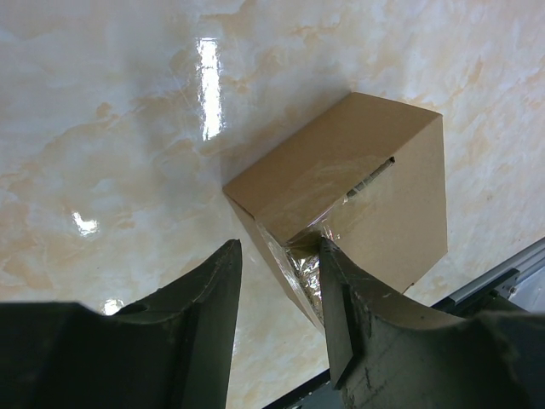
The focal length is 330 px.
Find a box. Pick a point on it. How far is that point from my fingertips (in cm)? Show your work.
Where the fingertips would meet: at (279, 248), depth ≈ 14.9 cm
Box: at (356, 179), depth ≈ 14.7 cm
Forward = object depth - fingertip depth = 14.7 - 14.9 = -0.2 cm
Right of the fingertips ≈ 3.4 cm
Down from the fingertips ≈ -3.0 cm
Total distance = √(forward² + right² + down²) = √((-0.2)² + 3.4² + (-3.0)²) = 4.5 cm
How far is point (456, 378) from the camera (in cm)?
3.8
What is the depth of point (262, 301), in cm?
23.7
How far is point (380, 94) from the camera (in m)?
0.216
